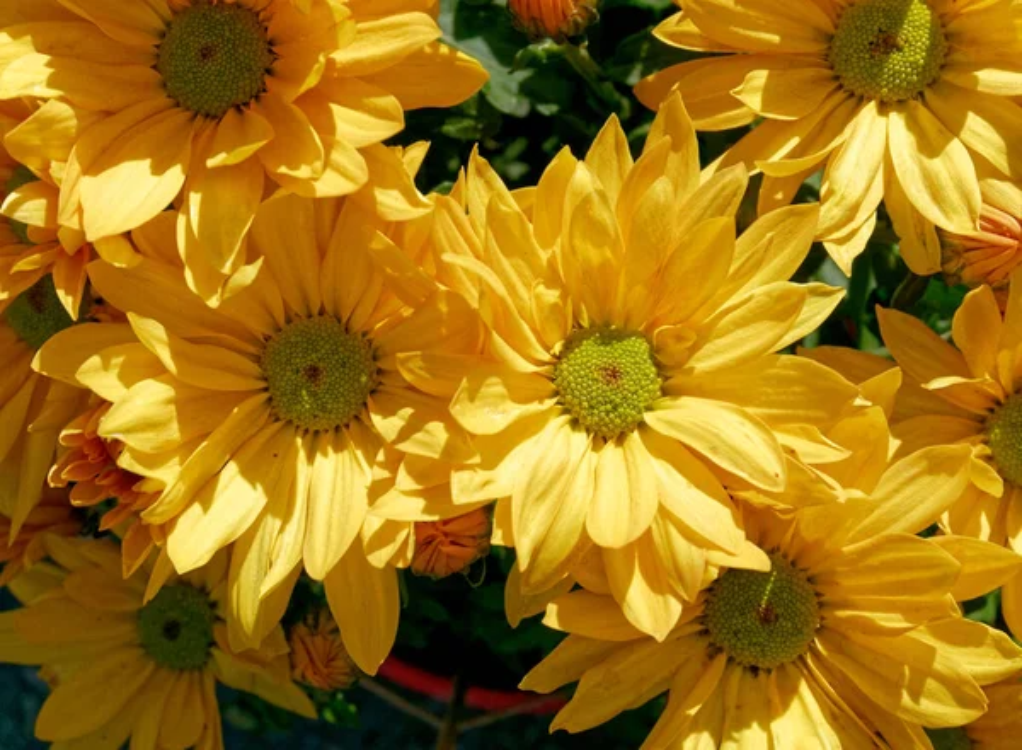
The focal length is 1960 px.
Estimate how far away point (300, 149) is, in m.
0.267
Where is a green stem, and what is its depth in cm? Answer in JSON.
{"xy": [591, 74], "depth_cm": 32.3}
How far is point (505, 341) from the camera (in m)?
0.269
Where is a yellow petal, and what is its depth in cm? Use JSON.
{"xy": [552, 493], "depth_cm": 26.4}
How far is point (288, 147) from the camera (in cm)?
26.9
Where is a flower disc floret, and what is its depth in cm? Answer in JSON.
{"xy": [319, 374], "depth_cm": 28.8}
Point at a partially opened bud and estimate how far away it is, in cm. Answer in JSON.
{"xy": [452, 544], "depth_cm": 27.9}
